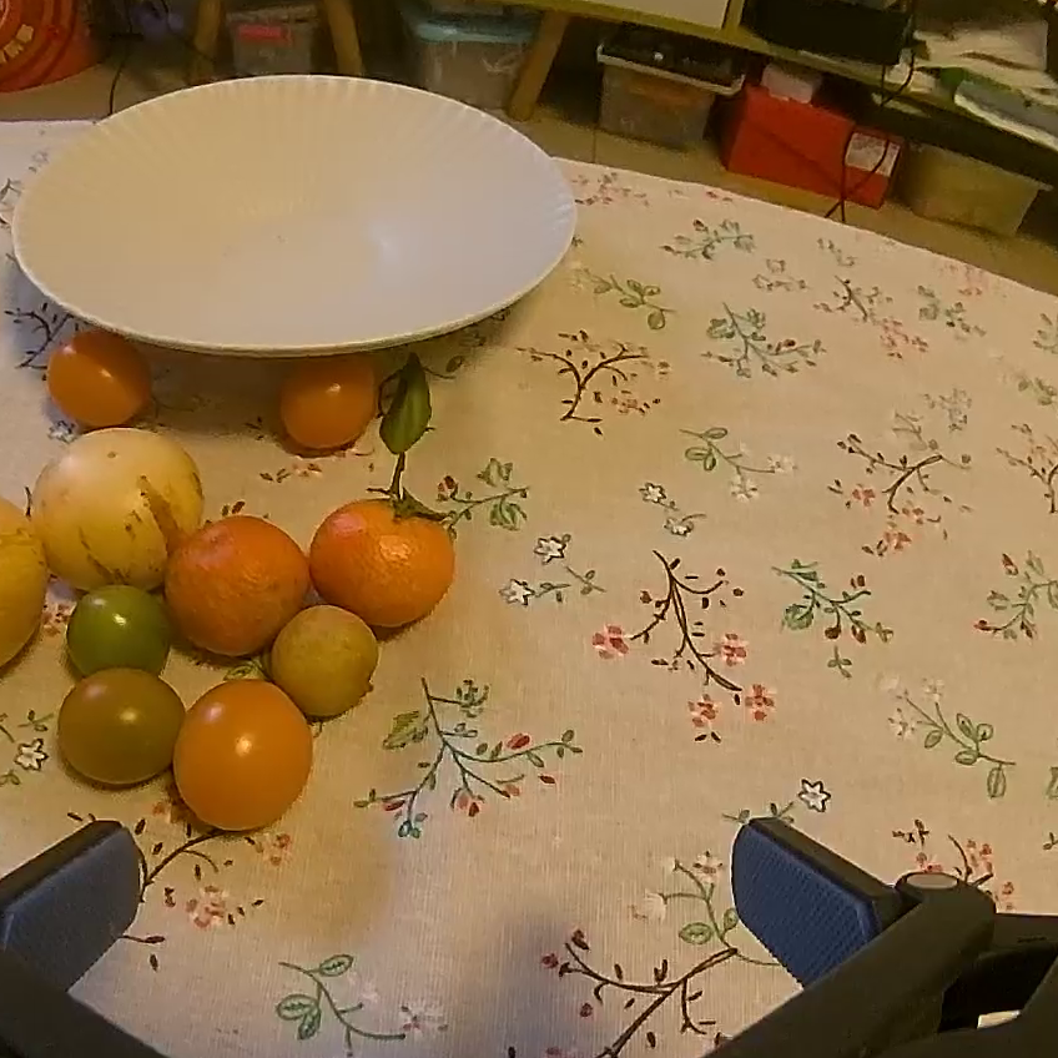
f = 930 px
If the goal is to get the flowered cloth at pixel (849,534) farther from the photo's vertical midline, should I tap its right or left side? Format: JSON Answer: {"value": "left"}
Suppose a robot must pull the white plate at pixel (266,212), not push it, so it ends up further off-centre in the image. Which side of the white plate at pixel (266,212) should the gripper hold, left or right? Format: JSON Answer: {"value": "left"}
